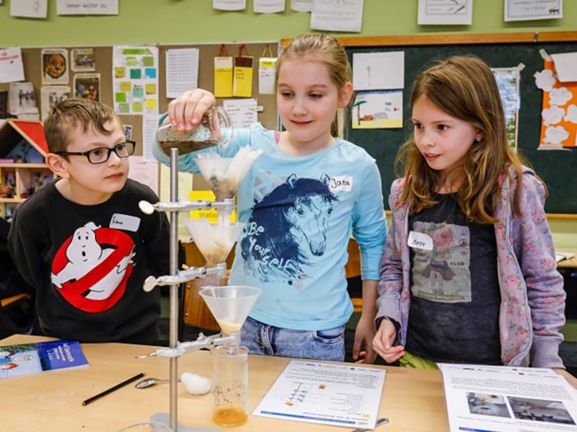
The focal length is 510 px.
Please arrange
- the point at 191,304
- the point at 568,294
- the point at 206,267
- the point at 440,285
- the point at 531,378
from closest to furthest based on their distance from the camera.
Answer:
the point at 206,267
the point at 531,378
the point at 440,285
the point at 191,304
the point at 568,294

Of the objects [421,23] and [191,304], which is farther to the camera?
[421,23]

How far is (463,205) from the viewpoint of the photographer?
53.8 inches

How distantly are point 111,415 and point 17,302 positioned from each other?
2.59 m

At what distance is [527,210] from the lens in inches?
51.6

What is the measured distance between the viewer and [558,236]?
351 centimetres

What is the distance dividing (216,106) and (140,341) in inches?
34.2

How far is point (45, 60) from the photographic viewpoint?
3863mm

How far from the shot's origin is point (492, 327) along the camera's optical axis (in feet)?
4.44

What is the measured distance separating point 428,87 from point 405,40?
7.58ft

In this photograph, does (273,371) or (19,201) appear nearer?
(273,371)

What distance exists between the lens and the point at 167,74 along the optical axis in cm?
375

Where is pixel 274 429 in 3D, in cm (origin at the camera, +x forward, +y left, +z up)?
(96, 3, -40)

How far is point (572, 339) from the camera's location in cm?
354

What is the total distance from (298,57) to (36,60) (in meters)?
3.25

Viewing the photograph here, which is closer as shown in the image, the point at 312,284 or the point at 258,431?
the point at 258,431

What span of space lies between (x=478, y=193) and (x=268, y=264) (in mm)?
585

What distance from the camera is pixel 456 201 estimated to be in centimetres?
140

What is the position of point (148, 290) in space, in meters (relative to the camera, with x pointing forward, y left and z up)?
(0.79, 0.22, -0.12)

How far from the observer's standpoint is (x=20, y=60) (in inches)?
152

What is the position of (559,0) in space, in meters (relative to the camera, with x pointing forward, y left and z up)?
(3.35, -1.75, 1.39)

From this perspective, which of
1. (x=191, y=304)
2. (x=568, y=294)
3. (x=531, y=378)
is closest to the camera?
(x=531, y=378)

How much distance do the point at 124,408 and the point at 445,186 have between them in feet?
3.28
